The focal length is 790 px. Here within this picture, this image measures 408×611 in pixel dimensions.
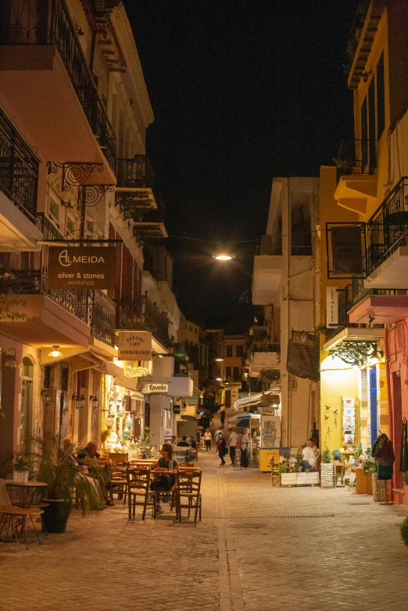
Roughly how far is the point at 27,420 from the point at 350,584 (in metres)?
9.35

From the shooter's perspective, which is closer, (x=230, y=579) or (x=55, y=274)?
(x=230, y=579)

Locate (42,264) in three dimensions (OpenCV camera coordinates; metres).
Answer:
(-2.96, -0.76, 14.42)

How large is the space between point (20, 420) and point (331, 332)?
1096cm

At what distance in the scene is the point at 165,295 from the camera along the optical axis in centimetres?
4206

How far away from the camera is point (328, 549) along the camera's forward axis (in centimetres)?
1137

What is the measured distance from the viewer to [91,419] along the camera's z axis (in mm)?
22609

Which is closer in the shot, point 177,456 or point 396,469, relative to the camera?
point 396,469

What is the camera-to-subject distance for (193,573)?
958cm

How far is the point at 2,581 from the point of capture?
883 cm

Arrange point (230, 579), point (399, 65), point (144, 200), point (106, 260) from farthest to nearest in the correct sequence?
point (144, 200)
point (399, 65)
point (106, 260)
point (230, 579)

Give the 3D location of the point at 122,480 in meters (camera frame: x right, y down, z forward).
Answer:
(-1.79, 3.83, 17.23)

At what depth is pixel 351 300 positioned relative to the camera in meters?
20.8

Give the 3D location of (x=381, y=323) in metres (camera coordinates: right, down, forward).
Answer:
(3.95, 0.40, 17.58)

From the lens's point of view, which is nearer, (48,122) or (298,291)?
(48,122)

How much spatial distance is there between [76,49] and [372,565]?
10.0m

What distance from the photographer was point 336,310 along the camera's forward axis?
886 inches

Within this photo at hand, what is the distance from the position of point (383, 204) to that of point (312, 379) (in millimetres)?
13566

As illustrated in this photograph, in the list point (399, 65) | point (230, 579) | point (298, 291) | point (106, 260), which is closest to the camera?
point (230, 579)

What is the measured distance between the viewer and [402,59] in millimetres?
16781

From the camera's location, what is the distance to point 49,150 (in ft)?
49.1

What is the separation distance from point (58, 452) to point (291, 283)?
852 inches

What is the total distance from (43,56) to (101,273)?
3.51m
